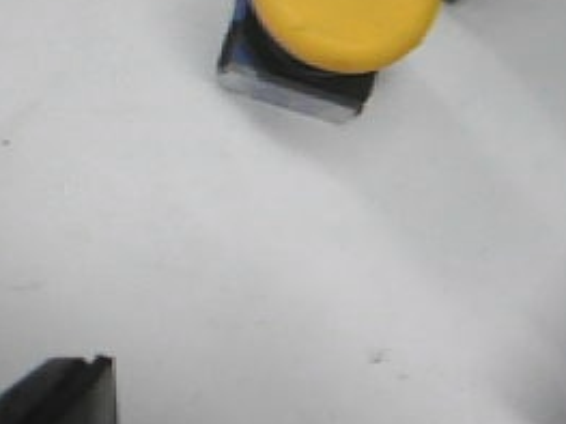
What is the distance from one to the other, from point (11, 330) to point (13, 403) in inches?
6.26

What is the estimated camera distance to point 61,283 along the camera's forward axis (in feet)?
0.85

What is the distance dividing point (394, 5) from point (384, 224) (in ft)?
0.28

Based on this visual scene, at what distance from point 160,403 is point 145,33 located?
0.299ft

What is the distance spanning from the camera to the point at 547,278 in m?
0.28

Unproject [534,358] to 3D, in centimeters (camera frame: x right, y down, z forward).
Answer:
(6.6, 3.9, 27.4)

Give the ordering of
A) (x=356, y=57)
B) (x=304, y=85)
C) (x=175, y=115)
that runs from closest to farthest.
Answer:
(x=356, y=57) < (x=304, y=85) < (x=175, y=115)

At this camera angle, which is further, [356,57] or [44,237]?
[44,237]

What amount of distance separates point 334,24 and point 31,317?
10.9cm

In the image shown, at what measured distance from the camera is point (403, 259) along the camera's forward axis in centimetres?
27.2

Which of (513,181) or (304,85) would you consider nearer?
(304,85)

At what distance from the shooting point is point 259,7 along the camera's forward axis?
0.653ft

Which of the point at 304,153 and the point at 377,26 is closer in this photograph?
the point at 377,26

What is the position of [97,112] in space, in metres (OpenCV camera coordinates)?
(-0.045, -0.024, 0.264)

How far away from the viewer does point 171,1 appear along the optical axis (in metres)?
0.27

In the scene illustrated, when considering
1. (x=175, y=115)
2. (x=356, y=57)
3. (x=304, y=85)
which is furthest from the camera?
(x=175, y=115)

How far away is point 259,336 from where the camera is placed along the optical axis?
0.869ft

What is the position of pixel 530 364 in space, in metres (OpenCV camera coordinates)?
(0.065, 0.040, 0.273)

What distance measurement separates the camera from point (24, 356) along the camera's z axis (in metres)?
0.26

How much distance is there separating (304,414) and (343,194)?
2.20 inches

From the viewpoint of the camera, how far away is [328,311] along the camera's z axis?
10.54 inches

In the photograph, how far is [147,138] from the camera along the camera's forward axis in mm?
266
